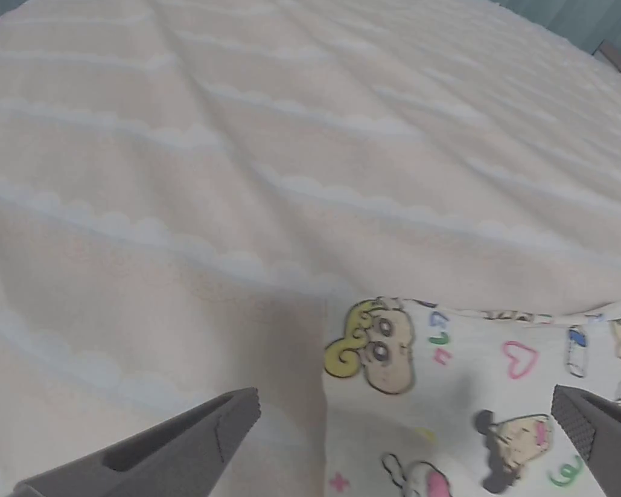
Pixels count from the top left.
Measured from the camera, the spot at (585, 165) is 28.0cm away.
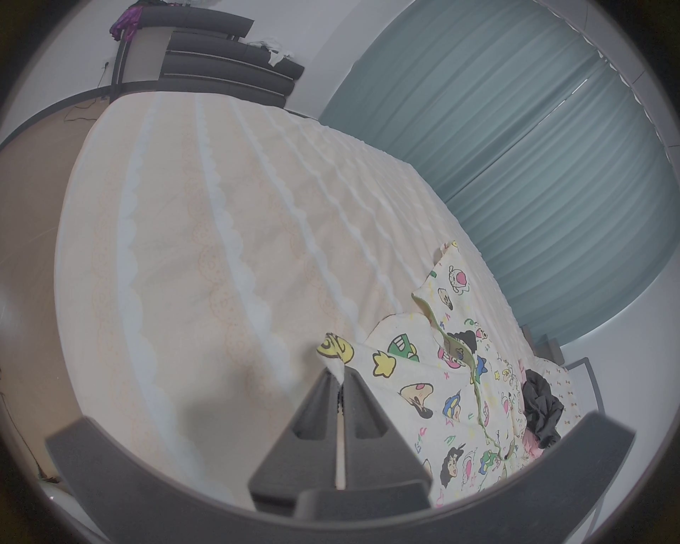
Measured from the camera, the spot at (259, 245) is 14.6cm away.
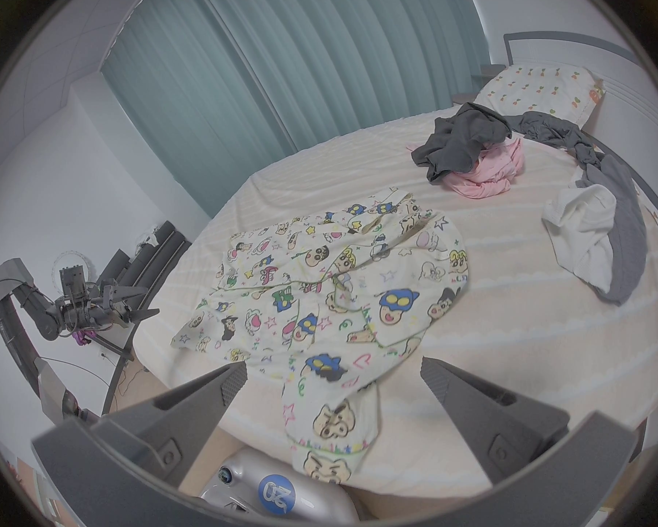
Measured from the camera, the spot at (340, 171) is 65.2cm away.
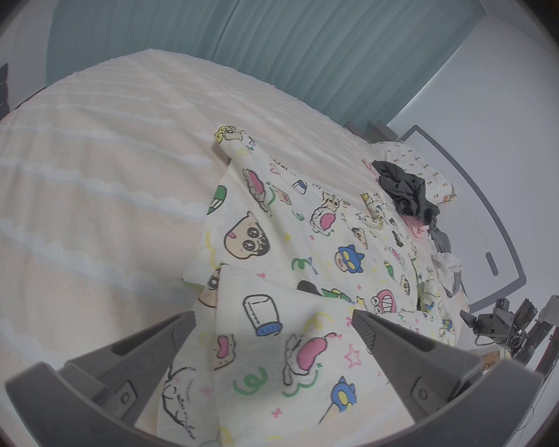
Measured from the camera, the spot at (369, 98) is 123.8cm away.
